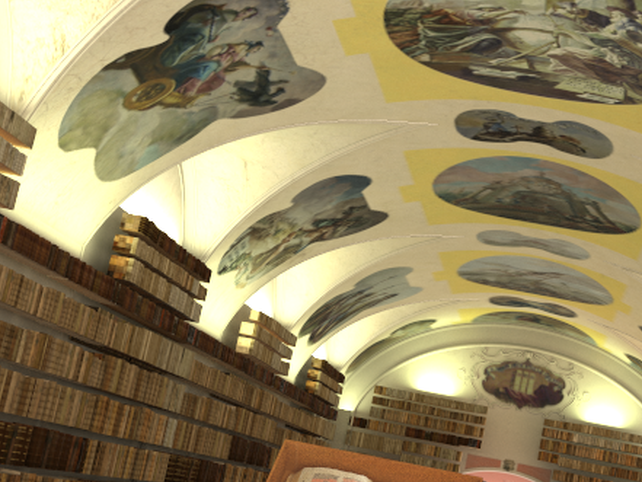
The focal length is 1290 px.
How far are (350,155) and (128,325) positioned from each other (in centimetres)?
482

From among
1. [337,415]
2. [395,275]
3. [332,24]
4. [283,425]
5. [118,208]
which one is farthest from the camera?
[337,415]

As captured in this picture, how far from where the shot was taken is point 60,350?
623 inches

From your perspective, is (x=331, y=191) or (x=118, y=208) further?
(x=331, y=191)

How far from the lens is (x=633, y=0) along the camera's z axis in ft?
45.2

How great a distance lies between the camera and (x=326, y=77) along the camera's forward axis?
17285mm

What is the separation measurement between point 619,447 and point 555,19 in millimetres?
24060

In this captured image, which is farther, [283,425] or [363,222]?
[283,425]

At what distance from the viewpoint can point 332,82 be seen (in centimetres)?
1748

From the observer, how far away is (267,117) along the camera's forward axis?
18122mm

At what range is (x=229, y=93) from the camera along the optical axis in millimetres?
16899

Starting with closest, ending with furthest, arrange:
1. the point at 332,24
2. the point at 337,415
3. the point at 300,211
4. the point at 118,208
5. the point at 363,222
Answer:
the point at 332,24
the point at 118,208
the point at 300,211
the point at 363,222
the point at 337,415

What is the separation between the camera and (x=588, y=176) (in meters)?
21.0

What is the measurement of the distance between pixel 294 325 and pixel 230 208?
835cm

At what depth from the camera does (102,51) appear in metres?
14.3

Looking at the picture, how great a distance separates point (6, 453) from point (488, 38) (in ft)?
24.8

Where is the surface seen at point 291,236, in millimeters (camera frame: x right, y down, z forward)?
(-527, -80, 23978)

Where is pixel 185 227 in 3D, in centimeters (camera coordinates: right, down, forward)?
(-227, -22, 2198)

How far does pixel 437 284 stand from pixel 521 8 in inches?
704

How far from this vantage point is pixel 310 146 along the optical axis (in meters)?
20.5

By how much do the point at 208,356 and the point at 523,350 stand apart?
56.7ft

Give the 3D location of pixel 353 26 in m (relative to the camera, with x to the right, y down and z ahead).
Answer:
(0.40, -2.60, 15.73)
